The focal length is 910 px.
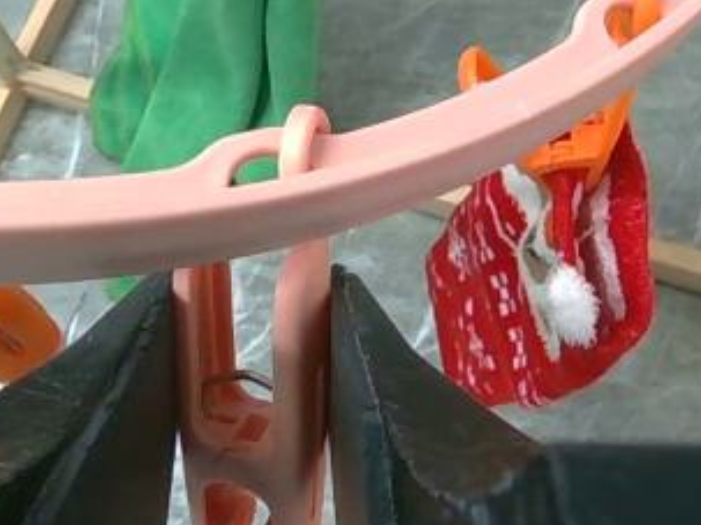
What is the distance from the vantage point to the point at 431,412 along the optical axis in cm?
8.9

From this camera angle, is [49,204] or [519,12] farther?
[519,12]

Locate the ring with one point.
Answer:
[107, 218]

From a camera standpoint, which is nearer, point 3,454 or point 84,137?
point 3,454

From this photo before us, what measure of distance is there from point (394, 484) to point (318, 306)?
64mm

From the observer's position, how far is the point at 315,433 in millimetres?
139

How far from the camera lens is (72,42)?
1.925 feet

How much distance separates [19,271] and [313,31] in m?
0.373

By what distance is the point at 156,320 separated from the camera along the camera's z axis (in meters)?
0.118

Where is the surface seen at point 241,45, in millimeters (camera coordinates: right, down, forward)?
(-56, -112, 459)

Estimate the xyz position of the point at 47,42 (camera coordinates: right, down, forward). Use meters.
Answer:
(-0.199, -0.144, 0.574)

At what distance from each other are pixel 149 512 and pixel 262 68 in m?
0.392

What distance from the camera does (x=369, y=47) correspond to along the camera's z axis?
0.579 m

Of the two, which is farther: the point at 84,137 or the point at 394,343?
the point at 84,137

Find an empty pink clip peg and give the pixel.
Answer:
[264, 438]

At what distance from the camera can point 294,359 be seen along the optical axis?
0.131 metres

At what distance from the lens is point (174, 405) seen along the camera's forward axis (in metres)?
0.134

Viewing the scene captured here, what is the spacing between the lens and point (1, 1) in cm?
59.9
